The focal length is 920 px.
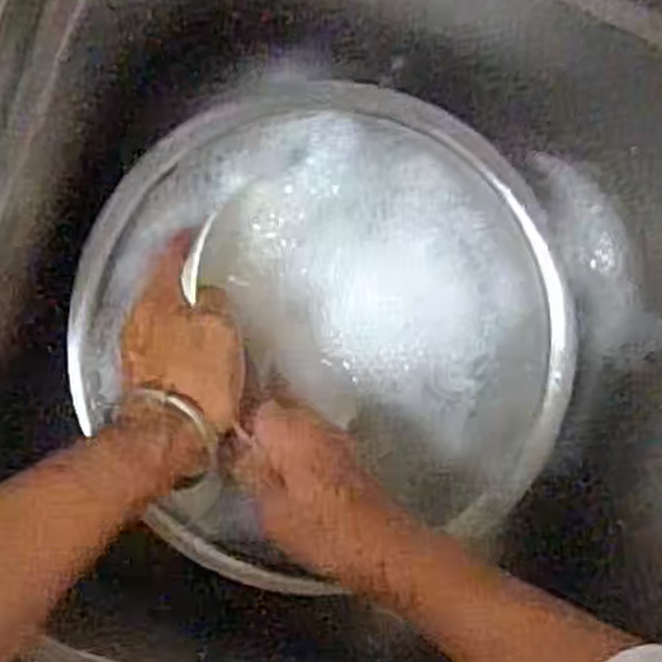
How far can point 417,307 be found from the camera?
0.519 meters

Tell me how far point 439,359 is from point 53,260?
0.717ft

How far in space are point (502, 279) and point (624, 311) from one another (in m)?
0.075

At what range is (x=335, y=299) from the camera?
19.70 inches

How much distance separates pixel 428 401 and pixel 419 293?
61 mm

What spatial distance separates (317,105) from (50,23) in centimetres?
15.2

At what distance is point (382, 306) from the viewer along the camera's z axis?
51.2cm

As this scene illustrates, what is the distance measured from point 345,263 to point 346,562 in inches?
6.54

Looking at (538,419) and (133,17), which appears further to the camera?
(538,419)

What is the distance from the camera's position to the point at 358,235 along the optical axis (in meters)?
0.504

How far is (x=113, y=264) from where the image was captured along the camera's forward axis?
473mm

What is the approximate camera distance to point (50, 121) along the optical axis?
39.3cm

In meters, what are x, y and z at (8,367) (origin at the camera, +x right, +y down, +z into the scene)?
(-0.147, 0.017, 0.408)

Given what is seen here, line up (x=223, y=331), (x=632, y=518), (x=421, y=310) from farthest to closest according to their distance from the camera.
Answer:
(x=421, y=310) > (x=632, y=518) > (x=223, y=331)

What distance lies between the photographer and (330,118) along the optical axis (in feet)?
1.617

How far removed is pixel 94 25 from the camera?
396mm

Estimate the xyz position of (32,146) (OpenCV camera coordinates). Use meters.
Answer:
(-0.126, -0.077, 0.387)

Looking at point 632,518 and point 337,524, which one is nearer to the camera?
point 337,524

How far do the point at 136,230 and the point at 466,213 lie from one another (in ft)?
0.601

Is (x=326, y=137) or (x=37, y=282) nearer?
(x=37, y=282)

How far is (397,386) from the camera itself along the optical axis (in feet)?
1.696

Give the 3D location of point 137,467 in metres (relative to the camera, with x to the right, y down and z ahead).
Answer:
(-0.079, 0.056, 0.367)

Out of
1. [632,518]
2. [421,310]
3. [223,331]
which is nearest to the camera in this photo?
[223,331]
